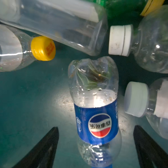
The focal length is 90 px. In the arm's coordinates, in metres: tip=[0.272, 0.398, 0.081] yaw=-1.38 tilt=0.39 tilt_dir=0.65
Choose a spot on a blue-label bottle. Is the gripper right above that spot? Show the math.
Blue-label bottle: at (93, 81)
Going straight down, the gripper lands at: (92, 128)
Gap right in the image: about 0.000 m
Gap up in the image: about 0.046 m
Image right, in the arm's axes = (cos(yaw), sin(yaw)) = (cos(-1.38), sin(-1.38)) = (0.190, -0.982)
Image up, in the arm's axes = (-sin(yaw), cos(yaw)) = (0.982, 0.190)
Move = gap right * image right + gap up * image up = 0.000 * (0.190, -0.982) + 0.046 * (0.982, 0.190) = (0.045, 0.009) m
New position = tip + move = (0.272, 0.398) + (0.045, 0.009) = (0.317, 0.407) m
Distance to move = sqrt(0.045^2 + 0.009^2) = 0.046 m
Lined up (within 0.02 m)? 0.046 >= 0.02, so no
